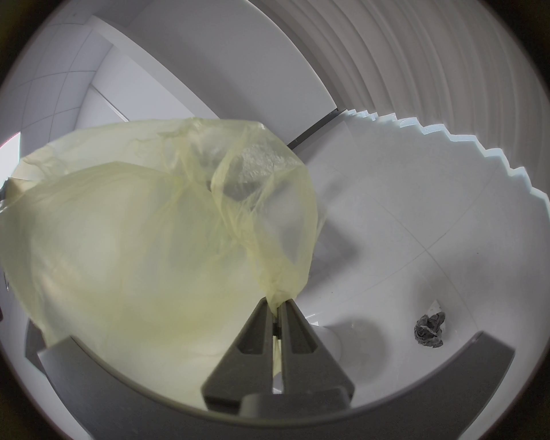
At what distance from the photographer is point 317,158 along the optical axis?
1.278 m

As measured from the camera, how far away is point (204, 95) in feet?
4.027

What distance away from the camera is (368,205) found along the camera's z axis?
68.2 centimetres

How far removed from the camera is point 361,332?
1.314 ft

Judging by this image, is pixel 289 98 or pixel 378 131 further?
pixel 289 98

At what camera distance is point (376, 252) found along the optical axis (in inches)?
21.04

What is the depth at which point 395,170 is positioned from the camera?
26.11 inches

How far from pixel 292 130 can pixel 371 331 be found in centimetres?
196.3

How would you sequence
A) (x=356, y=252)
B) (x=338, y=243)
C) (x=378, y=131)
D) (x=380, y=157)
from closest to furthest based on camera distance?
(x=356, y=252) < (x=338, y=243) < (x=380, y=157) < (x=378, y=131)

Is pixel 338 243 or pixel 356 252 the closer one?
pixel 356 252

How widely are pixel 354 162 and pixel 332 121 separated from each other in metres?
1.084

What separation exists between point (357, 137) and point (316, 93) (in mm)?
897

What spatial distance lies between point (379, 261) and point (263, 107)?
5.936 feet

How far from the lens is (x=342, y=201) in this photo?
32.15 inches

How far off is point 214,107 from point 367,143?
1579 mm

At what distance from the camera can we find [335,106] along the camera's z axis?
150.5 cm

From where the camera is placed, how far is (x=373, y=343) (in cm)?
35.0

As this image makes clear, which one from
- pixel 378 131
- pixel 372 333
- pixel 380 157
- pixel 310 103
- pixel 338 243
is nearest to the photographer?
pixel 372 333

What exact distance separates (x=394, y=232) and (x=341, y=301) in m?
0.364

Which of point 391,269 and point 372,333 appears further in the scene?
point 391,269

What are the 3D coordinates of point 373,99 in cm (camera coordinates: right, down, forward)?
(82.2, -100.6, 87.4)

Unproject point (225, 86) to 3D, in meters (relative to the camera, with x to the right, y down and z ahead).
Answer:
(-0.532, -1.459, 1.228)

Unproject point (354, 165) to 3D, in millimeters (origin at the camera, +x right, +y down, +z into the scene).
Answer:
(550, -381, 914)
